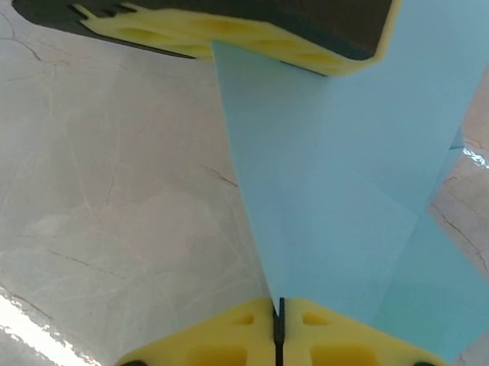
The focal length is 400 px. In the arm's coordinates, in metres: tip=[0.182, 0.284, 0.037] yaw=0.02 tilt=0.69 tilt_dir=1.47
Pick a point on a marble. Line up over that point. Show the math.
Marble: at (100, 229)
Where the gripper would land: (270, 308)
Error right in the picture ~ -0.052 m
Error up in the picture ~ 0.023 m
Picture right, in the arm's axes = (cos(yaw), sin(yaw)) = (cos(0.02), sin(0.02)) = (1.000, 0.020)
Picture up, in the arm's axes = (-sin(yaw), cos(yaw)) = (-0.020, 1.000)
Move = error right * picture right + error up * picture up = -0.052 * (1.000, 0.020) + 0.023 * (-0.020, 1.000) = (-0.052, 0.022) m
Target = tip + move = (0.182, 0.284) + (-0.052, 0.022) = (0.130, 0.306) m
Length of the move = sqrt((-0.052)**2 + 0.022**2) = 0.056 m
Lined up to begin with (within 0.02 m)? 0.056 >= 0.02, so no
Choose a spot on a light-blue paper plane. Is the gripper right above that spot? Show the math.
Light-blue paper plane: at (343, 159)
Where the gripper would land: (270, 308)
Error right in the picture ~ 0.023 m
Error up in the picture ~ 0.046 m
Picture right, in the arm's axes = (cos(yaw), sin(yaw)) = (cos(0.02), sin(0.02)) = (1.000, 0.020)
Picture up, in the arm's axes = (-sin(yaw), cos(yaw)) = (-0.020, 1.000)
Move = error right * picture right + error up * picture up = 0.023 * (1.000, 0.020) + 0.046 * (-0.020, 1.000) = (0.022, 0.046) m
Target = tip + move = (0.182, 0.284) + (0.022, 0.046) = (0.204, 0.330) m
Length of the move = sqrt(0.022**2 + 0.046**2) = 0.051 m
Lined up (within 0.02 m)? 0.051 >= 0.02, so no
